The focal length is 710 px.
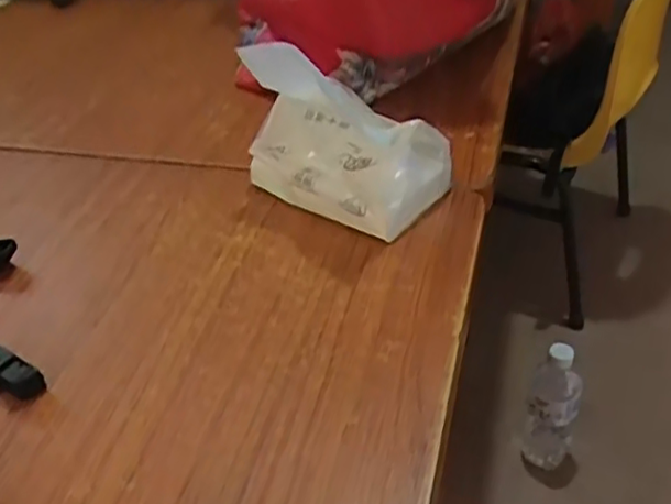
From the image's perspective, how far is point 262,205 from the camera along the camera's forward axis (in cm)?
54.1

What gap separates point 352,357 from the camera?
416 millimetres

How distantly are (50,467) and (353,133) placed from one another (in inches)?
10.55

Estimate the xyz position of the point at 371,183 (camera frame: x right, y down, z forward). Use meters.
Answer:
(0.024, -0.046, 0.479)

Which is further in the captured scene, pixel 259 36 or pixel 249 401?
pixel 259 36

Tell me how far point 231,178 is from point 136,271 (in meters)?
0.124

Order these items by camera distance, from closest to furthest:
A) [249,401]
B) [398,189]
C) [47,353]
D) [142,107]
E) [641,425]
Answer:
[249,401] → [47,353] → [398,189] → [142,107] → [641,425]

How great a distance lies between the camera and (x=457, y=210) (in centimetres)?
52.6

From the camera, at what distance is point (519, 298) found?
4.084ft

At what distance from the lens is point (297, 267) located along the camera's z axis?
1.587ft

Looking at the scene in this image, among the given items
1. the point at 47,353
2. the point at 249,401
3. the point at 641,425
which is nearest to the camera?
the point at 249,401

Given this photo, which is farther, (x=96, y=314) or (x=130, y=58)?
(x=130, y=58)

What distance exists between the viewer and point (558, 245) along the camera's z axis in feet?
3.764

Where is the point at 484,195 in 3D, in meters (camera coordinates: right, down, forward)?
(0.112, -0.043, 0.539)

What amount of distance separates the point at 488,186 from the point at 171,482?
32.1 cm

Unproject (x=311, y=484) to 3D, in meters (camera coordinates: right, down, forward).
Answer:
(-0.012, 0.116, 0.357)

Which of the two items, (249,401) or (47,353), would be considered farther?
(47,353)

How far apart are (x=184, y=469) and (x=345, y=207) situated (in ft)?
0.679

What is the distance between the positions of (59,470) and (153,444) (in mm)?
49

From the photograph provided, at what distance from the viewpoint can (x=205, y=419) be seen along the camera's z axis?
1.274ft

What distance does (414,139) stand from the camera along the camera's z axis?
0.497 metres

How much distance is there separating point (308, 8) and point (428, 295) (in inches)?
13.28

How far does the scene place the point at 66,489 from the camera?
36.2cm
